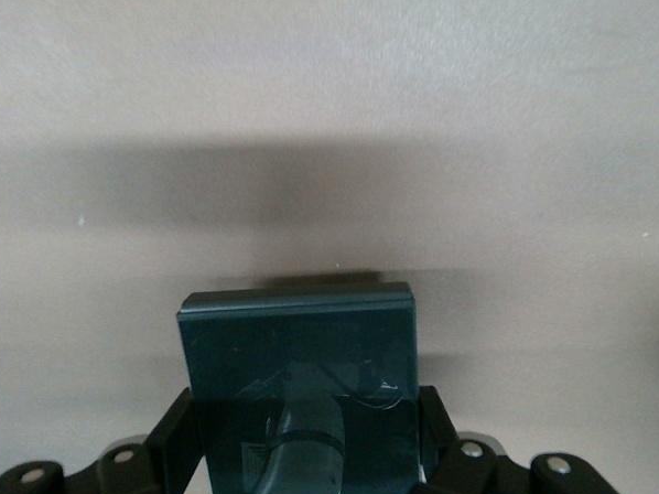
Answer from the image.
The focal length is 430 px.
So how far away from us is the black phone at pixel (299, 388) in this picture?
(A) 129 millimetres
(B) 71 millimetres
(A) 129 millimetres
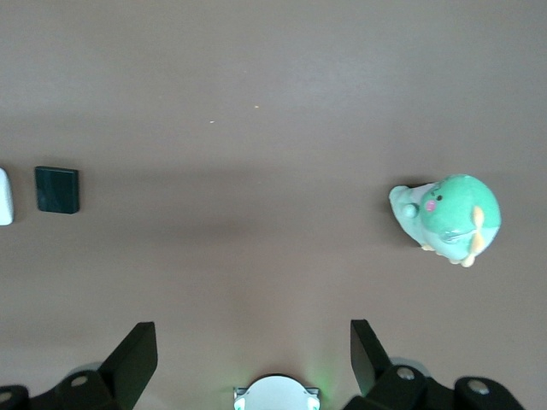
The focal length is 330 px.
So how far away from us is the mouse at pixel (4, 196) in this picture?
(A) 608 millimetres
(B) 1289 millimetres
(A) 608 millimetres
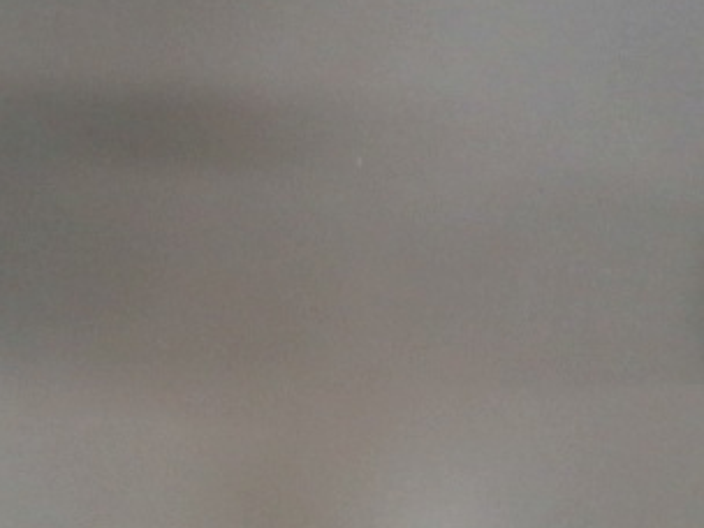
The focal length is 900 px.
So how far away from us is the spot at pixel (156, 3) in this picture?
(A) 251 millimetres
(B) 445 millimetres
(B) 445 millimetres
